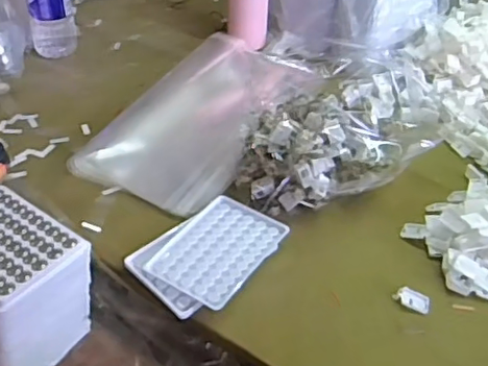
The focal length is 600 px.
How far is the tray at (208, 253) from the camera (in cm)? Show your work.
Edge pixels: (144, 268), (288, 227)
Physical size ≈ 15.5 cm
Size in the image = √((288 - 144)² + (268 - 227)²) = 150 px
Depth = focal length · physical size / size in the image = 600 · 15.5 / 150 = 62.0 cm
